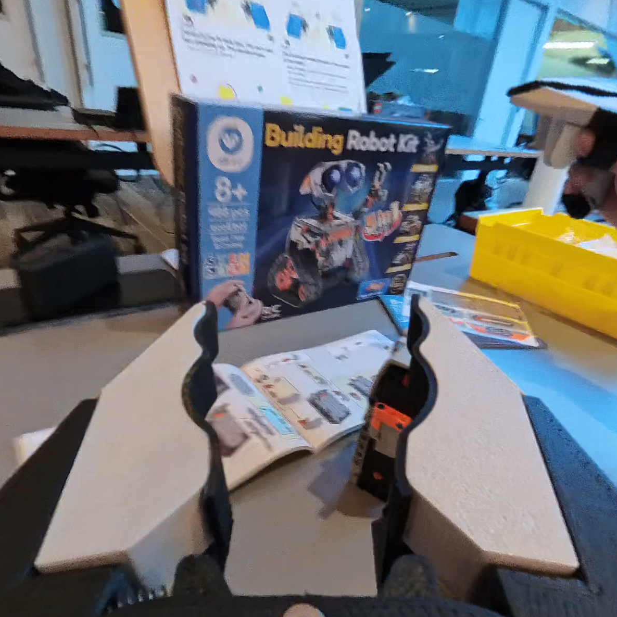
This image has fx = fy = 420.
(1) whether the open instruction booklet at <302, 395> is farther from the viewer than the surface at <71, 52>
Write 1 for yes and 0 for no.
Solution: 0
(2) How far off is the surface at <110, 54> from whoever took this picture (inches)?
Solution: 153.7 inches
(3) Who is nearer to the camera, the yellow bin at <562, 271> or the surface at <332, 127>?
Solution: the surface at <332, 127>
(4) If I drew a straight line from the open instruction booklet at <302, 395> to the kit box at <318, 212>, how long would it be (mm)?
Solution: 207 millimeters
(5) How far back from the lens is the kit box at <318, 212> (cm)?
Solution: 46.5 centimeters
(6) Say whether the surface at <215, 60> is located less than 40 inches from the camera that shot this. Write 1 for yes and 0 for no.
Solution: 1
